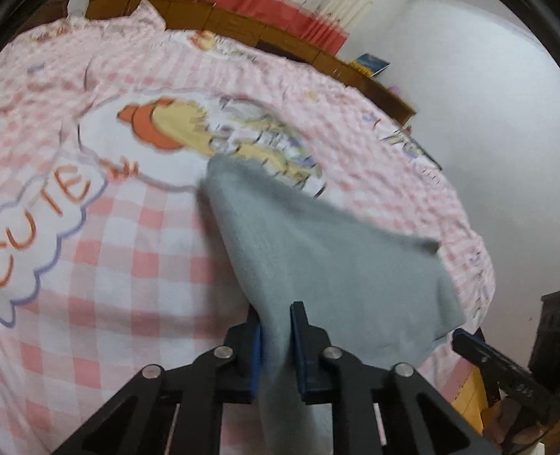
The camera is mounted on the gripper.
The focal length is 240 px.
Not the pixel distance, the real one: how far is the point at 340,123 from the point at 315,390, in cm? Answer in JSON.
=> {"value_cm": 63.3}
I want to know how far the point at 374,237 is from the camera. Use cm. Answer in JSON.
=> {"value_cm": 23.6}
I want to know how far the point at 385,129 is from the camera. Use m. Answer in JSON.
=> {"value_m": 0.703}
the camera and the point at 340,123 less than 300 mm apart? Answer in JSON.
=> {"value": false}
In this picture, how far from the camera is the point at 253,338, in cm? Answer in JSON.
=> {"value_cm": 8.7}
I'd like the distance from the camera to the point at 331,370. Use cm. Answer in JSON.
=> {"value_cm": 7.0}
